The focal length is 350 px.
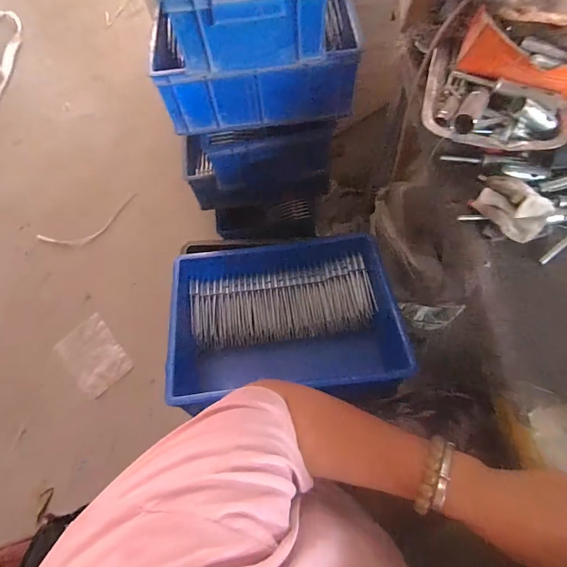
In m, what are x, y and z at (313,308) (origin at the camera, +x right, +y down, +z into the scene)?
(0.063, 0.052, 0.717)

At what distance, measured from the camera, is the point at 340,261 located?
27.83 inches

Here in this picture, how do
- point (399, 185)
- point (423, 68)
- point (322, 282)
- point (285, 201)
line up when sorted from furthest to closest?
point (285, 201), point (399, 185), point (322, 282), point (423, 68)

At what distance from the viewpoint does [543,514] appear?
0.292 m

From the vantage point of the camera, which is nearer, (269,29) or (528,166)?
(528,166)

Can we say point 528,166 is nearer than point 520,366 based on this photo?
No

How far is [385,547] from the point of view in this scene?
1.221 ft

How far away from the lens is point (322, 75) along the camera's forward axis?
0.665m

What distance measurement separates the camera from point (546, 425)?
1.180 ft

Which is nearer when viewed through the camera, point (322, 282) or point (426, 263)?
point (322, 282)

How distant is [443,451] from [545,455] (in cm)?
11.5

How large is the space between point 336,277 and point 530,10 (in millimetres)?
464

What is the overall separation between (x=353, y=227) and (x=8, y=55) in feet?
6.214

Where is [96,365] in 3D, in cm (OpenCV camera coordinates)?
(-56.1, 24.5, 103.7)

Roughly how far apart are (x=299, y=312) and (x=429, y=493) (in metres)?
0.444

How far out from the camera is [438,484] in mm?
309

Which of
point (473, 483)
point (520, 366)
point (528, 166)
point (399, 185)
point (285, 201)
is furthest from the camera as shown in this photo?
point (285, 201)

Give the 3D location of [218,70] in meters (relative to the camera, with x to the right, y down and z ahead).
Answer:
(-0.117, -0.382, 0.620)

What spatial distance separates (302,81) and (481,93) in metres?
0.342

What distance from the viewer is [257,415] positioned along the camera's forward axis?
31.5 cm

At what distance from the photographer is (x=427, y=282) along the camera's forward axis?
2.559 ft

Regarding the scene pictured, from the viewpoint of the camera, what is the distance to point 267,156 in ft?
2.736

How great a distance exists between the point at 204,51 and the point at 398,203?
587 mm
